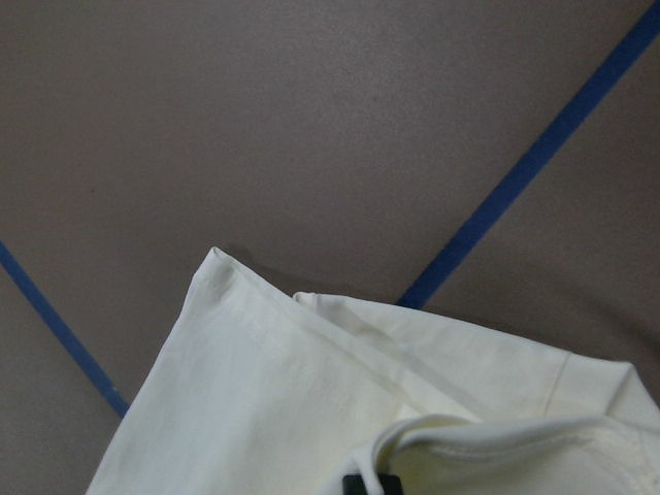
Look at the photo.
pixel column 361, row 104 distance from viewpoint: 23.9 centimetres
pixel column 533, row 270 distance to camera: 20.4 centimetres
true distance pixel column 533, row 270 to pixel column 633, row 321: 4.2 centimetres
